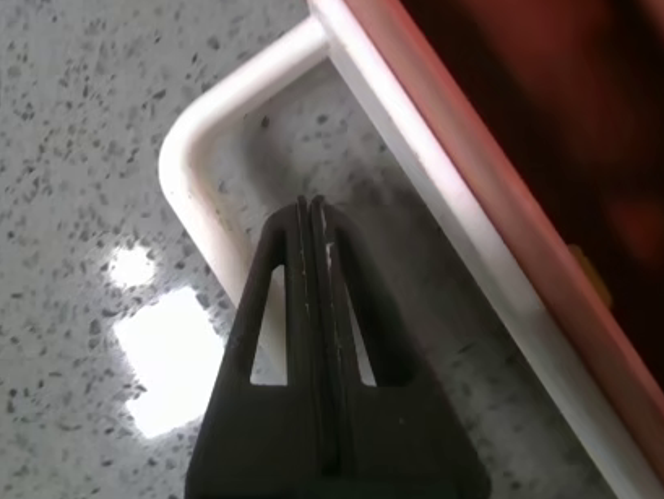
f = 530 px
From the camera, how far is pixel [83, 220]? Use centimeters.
15.9 cm

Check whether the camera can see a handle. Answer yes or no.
yes

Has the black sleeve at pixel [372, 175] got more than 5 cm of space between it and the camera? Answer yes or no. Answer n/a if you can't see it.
n/a

